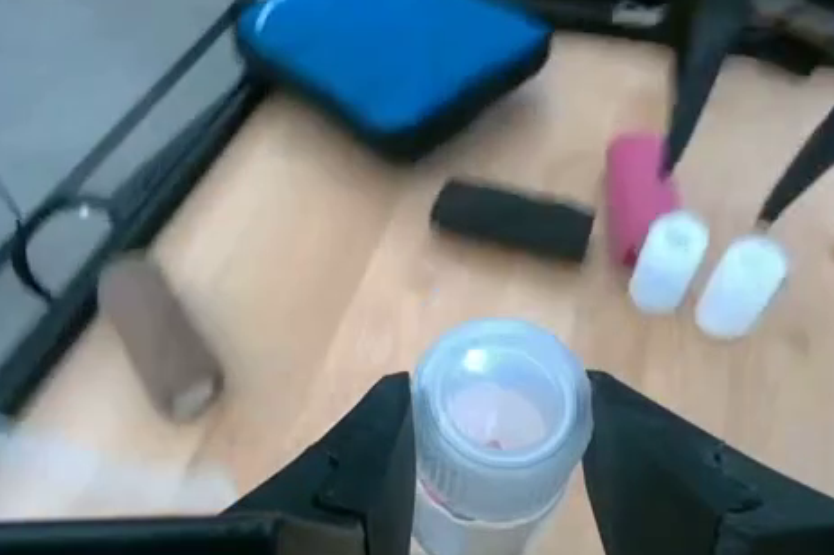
**Question:** Of the two upright gridlines in a rule-of-thirds overlay, which one, right or left, is closer to the pink roll?
**Answer:** Right

**Question:** If a horizontal line sweeps down the photo from its top edge, which would it touch first, the white-capped vial or the black block at (514, 218)?
**Answer:** The black block

**Question:** Suppose the pink roll gets towed away from the white-capped vial. Which side of the pink roll is at the back, right or left?
**Answer:** Left

**Question:** Would the white-capped vial need a longer hook than the black block at (514, 218) to pull it in to the camera?
**Answer:** No

**Question:** Moving at the same steady speed straight from the camera, which could the gripper reach last, the white-capped vial or the black block at (514, 218)?
**Answer:** The black block

